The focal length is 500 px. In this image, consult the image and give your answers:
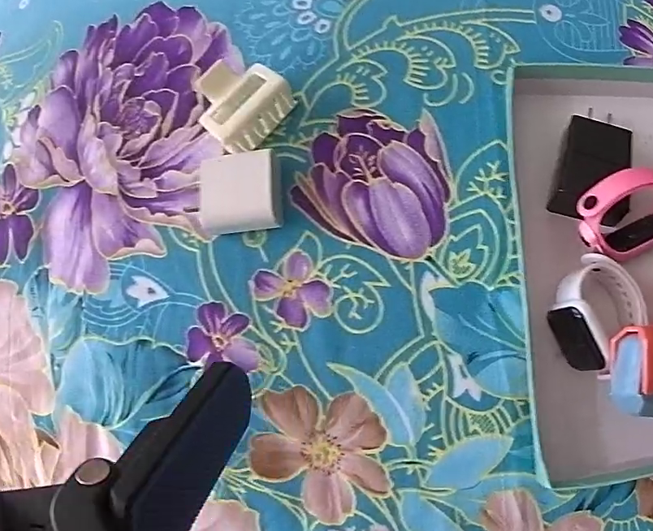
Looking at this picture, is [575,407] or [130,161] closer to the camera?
[575,407]

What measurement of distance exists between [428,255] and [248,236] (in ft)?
0.338

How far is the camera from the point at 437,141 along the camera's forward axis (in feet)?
0.912

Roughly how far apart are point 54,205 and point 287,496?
0.792ft

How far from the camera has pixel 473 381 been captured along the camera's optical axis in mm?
245

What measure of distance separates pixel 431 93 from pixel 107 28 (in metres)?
0.264

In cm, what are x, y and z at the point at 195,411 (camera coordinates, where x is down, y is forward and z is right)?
(3.0, 9.7, -2.8)

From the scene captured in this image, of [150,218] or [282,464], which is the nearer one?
[282,464]

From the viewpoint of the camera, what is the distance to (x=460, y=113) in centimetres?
27.9

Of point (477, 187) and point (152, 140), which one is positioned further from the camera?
point (152, 140)

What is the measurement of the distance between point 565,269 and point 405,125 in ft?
0.410

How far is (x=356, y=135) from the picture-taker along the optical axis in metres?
0.288

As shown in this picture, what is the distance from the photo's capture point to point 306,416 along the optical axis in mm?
258

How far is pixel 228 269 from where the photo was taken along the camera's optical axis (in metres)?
0.282

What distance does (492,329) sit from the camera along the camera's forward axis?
250 mm

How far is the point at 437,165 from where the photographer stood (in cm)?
27.5

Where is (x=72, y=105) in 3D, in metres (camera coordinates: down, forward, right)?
(-0.110, 0.328, -0.198)
